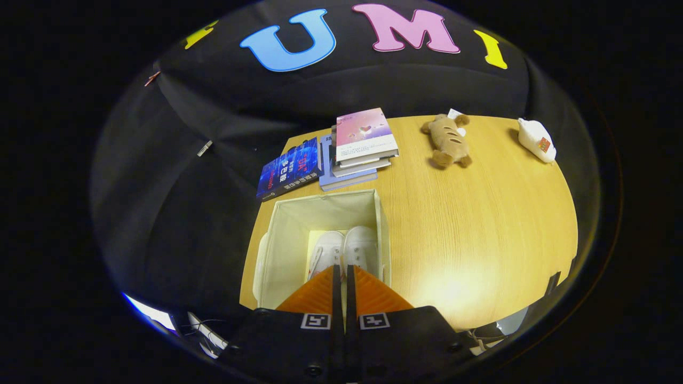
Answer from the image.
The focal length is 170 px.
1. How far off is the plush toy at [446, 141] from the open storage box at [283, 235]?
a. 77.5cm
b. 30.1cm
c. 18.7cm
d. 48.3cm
d. 48.3cm
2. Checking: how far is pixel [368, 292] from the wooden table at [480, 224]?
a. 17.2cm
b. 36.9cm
b. 36.9cm
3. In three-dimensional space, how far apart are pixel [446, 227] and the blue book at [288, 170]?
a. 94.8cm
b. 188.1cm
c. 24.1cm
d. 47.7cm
d. 47.7cm
